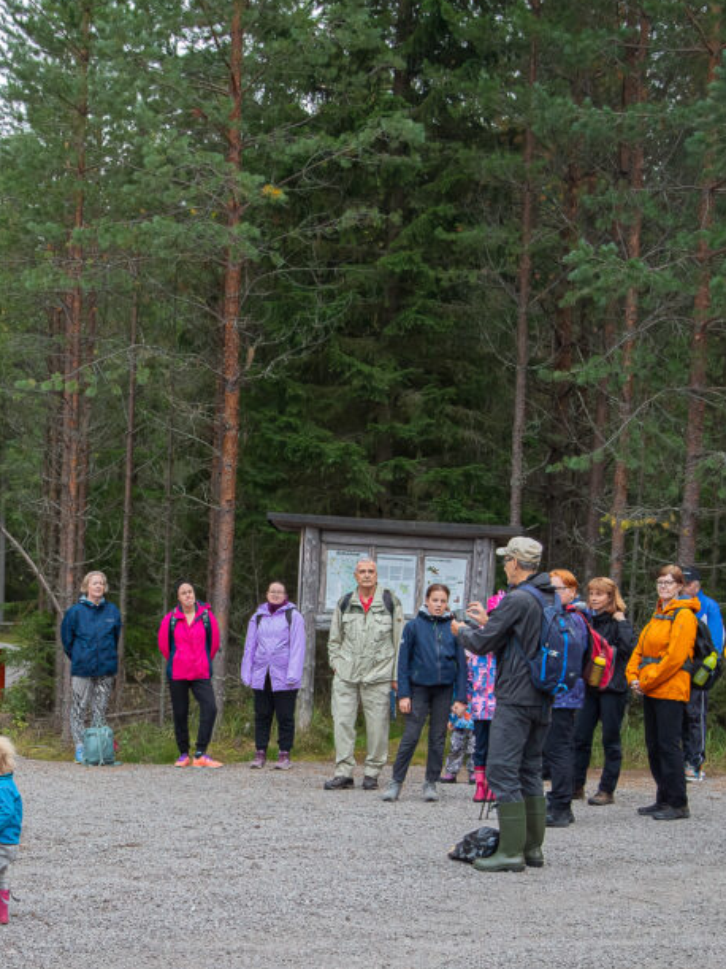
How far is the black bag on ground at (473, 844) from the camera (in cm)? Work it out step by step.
Opposite edges: (447, 855), (499, 833)
Real size ~ 35.6 cm
Size in the image = sqrt((499 - 447)**2 + (855 - 833)**2) = 56 px
Focal length ~ 1280 px
Depth = focal length * real size / size in the image = 1280 * 35.6 / 56 = 813.7 cm
